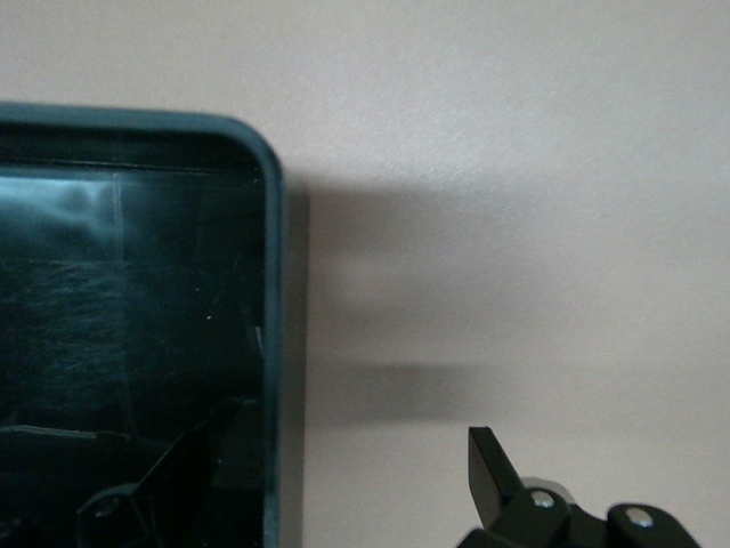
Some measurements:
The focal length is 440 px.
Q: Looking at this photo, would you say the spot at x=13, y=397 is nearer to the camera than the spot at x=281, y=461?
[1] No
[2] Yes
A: [1]
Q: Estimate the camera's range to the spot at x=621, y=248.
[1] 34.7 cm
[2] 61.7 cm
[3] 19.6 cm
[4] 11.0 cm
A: [3]
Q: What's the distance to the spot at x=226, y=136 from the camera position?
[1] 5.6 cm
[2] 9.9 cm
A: [2]
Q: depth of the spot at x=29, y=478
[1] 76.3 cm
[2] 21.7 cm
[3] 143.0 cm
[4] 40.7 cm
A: [2]
